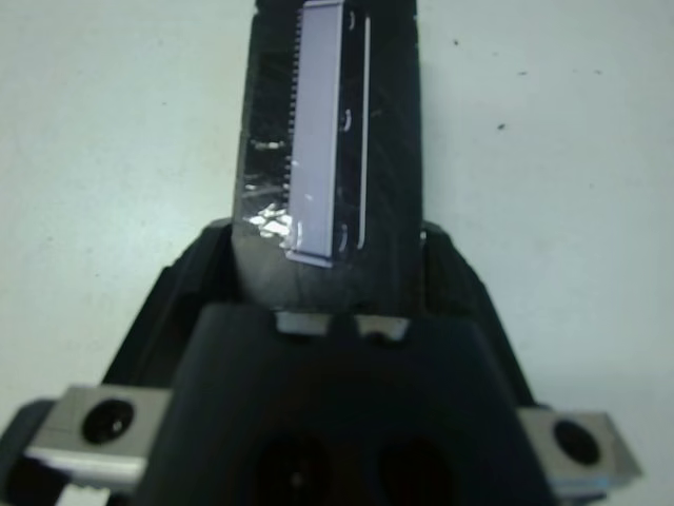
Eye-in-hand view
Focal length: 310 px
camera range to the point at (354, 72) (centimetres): 10.5
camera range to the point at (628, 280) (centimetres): 11.5
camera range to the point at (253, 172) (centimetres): 10.6
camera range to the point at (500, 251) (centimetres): 12.1
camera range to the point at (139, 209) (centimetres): 13.9
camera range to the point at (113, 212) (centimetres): 14.0
